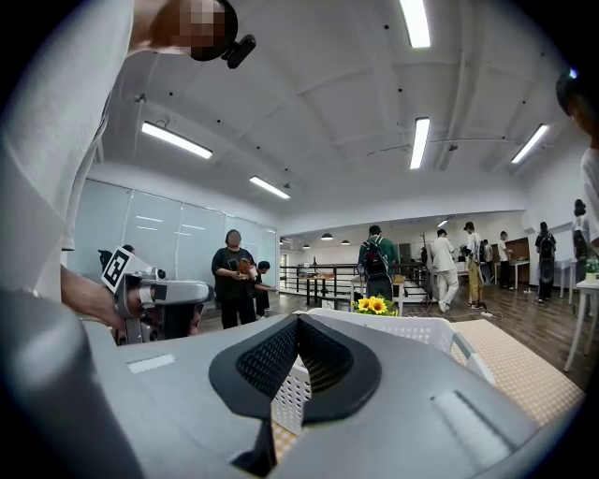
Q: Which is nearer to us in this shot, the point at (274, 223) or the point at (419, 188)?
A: The point at (419, 188).
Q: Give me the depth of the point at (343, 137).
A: 2.56 m.
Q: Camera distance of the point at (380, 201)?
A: 3.38 m.
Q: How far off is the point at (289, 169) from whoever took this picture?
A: 3.71 m.
